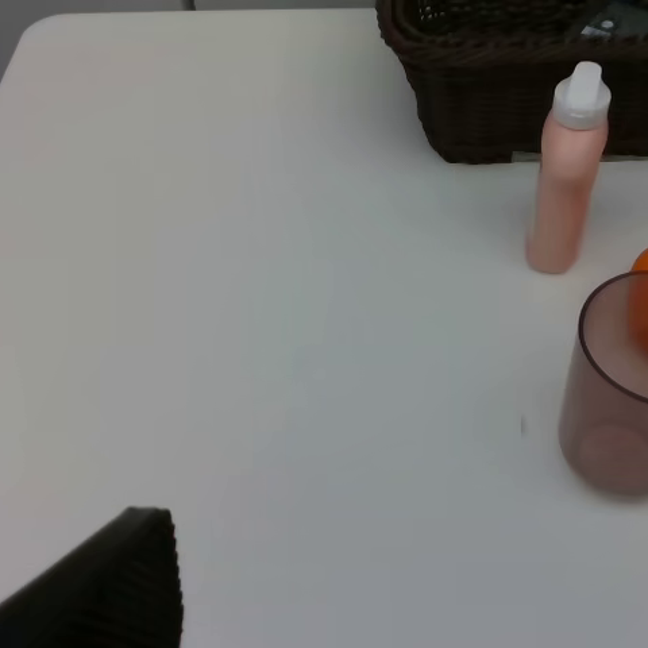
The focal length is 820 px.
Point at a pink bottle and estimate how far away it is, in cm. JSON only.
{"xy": [577, 124], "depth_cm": 41.2}
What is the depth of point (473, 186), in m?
0.530
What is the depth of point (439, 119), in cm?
50.4
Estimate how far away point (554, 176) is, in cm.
43.3
